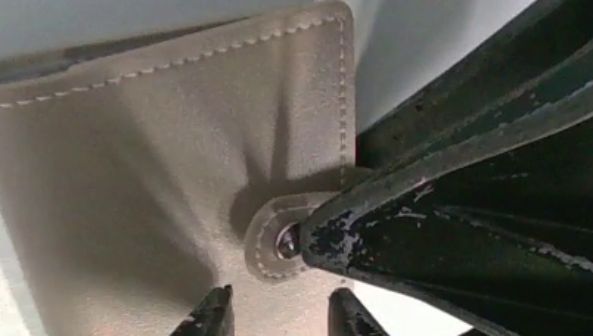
[request] From the camera's point of view, is the surface at (581, 277) or the surface at (342, 42) farther away?
[reply] surface at (342, 42)
[request] Let me know the depth of the surface at (347, 270). Report lengths in millimeters. Digits only.
[reply] 142
[request] What's the camera's distance to the surface at (441, 271) in millimeters? Digits only.
[reply] 132
[request] Looking at this photo, what's the depth of the surface at (524, 208) in millimeters? Digits only.
[reply] 118
[request] How far does the surface at (583, 208) lie from the point of view of this shot in millimeters? Digits only.
[reply] 113
[request] need distance the surface at (524, 208) to the surface at (342, 42)
Report lengths in millimeters. Digits only.
[reply] 53
[request] What distance is the surface at (21, 198) from the camera at in millimeters? Digits only.
[reply] 123
